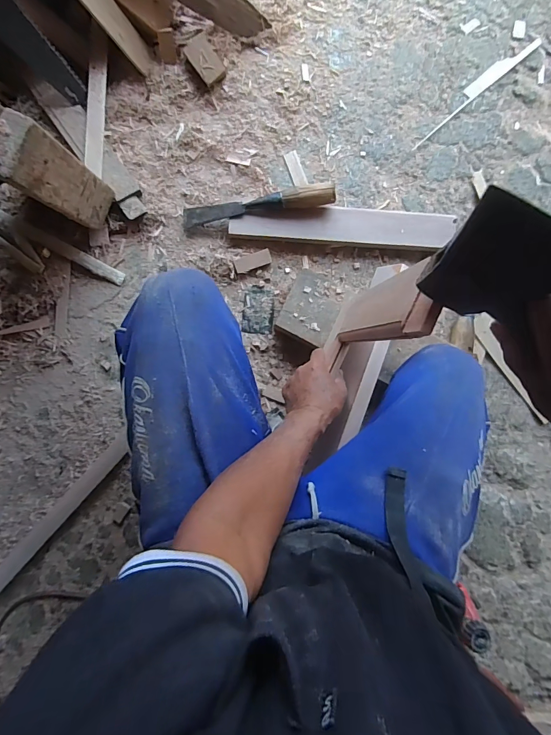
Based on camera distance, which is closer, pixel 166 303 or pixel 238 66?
pixel 166 303

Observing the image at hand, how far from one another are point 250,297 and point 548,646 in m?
0.836

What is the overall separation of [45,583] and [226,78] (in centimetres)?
98.0

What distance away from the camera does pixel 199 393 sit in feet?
1.391

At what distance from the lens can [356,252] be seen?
2.353 feet

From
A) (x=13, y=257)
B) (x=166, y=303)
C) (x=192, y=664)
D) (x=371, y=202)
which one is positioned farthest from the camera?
(x=371, y=202)

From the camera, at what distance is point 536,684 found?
0.738 meters

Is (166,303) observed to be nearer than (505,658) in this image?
Yes

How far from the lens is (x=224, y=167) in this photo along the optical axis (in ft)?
2.274

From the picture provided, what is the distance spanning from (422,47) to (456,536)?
89.6cm

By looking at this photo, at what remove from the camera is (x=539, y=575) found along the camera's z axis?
736 millimetres

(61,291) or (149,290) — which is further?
(61,291)

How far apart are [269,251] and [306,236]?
0.253 feet

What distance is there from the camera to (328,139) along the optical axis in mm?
709

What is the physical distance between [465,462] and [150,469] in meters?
0.393

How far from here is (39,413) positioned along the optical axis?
68.1 centimetres

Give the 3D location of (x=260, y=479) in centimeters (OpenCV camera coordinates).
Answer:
(-1.5, 10.8, 38.2)

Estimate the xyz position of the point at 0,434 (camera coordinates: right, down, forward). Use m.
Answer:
(-0.483, 0.114, 0.671)

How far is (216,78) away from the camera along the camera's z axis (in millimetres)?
664

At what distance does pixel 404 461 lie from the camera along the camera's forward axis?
484mm

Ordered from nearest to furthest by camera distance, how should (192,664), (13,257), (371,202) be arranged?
(192,664) < (13,257) < (371,202)

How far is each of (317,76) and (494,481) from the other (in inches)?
33.82

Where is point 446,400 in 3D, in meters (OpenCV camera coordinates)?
(0.233, 0.041, 0.521)
